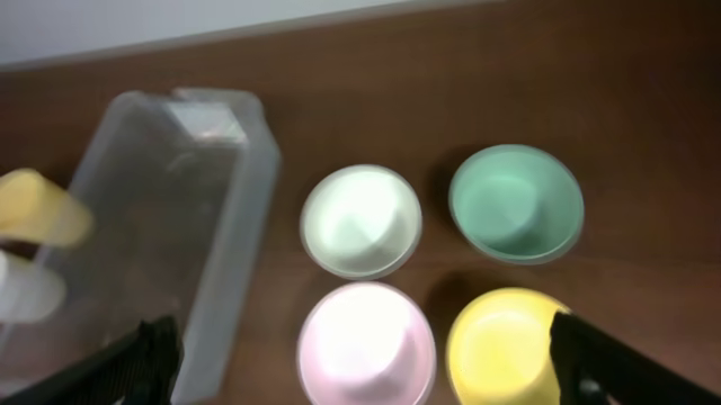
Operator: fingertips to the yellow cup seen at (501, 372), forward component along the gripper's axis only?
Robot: 0.168 meters.
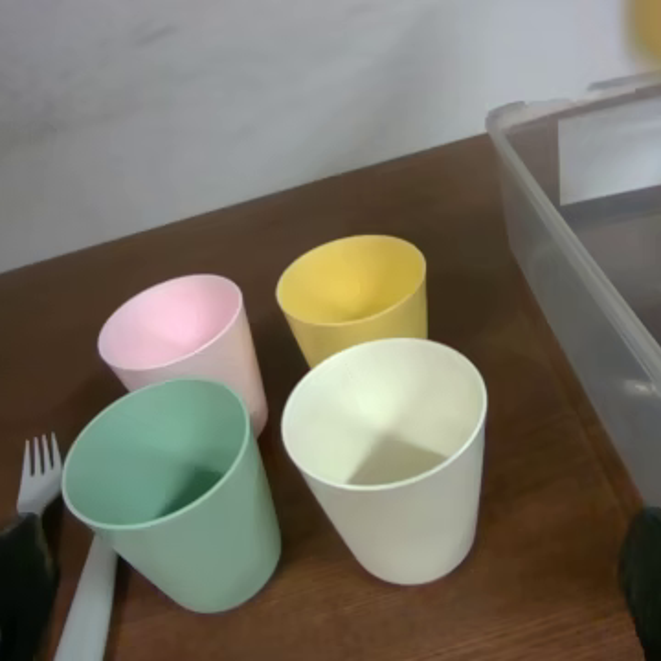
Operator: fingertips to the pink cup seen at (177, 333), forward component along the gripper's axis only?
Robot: 0.234 meters.
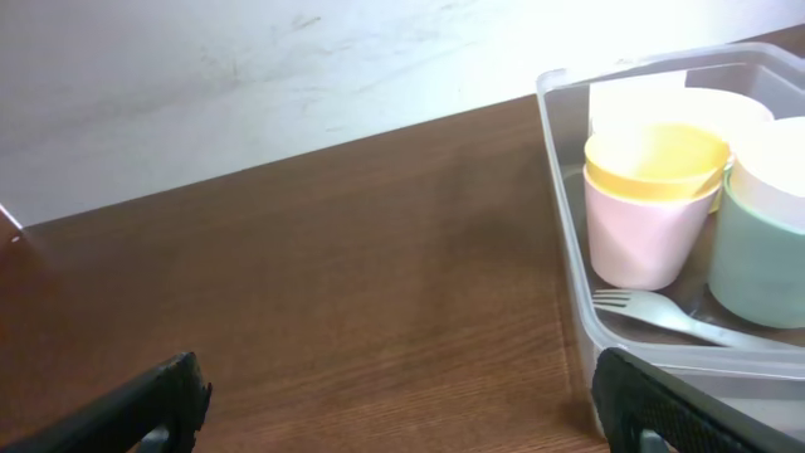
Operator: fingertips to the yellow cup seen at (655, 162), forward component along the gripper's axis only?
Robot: 0.188 meters.
